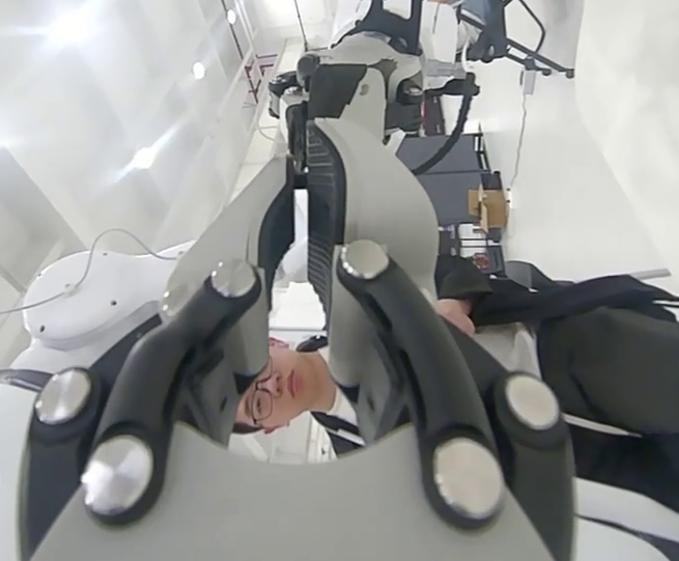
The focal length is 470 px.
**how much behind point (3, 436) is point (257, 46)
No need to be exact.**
568 centimetres

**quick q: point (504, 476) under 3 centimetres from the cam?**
No

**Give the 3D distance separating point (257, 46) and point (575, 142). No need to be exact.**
502 centimetres

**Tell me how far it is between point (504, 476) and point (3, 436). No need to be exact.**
42 centimetres

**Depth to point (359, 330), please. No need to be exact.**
9 centimetres

